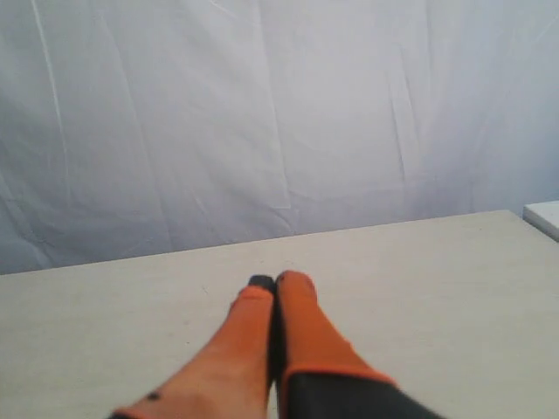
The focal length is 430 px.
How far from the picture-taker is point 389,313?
0.48 m

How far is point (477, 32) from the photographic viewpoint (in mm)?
667

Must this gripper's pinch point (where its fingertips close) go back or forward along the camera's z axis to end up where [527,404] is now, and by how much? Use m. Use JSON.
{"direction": "forward", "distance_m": 0.226}

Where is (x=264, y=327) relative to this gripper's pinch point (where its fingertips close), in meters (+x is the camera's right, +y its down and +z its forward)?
(-0.002, -0.005, -0.034)

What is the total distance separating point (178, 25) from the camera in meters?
0.67

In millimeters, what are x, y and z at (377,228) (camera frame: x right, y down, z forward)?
(159, 59, 689)

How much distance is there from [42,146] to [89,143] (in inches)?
3.30

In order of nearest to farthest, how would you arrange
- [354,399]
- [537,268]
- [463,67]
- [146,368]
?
[354,399] → [146,368] → [537,268] → [463,67]

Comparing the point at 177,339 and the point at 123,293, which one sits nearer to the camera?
the point at 177,339

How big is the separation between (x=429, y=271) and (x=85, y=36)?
0.61 m

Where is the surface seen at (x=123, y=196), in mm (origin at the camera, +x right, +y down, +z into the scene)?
(-287, 10, 803)

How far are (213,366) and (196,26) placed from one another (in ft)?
2.19

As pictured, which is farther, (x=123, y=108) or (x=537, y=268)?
(x=123, y=108)

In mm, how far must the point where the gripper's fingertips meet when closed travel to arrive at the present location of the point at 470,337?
377

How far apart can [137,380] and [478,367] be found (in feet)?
1.06

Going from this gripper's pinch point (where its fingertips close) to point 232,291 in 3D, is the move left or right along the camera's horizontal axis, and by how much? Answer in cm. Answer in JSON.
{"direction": "left", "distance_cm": 5.9}

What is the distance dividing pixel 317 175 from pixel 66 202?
47.0 cm

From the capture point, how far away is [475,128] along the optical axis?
2.407ft

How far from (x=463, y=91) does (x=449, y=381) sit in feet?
1.60

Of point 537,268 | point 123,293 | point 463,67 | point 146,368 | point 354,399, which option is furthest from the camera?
point 463,67

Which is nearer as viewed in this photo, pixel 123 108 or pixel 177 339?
pixel 177 339

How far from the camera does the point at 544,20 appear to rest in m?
0.66

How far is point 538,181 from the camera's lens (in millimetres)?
773

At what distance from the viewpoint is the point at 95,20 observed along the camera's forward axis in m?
0.67

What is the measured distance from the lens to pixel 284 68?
0.69 m

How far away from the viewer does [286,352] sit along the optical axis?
0.273 feet

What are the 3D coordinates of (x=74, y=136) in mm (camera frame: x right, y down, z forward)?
(-353, -95, 753)
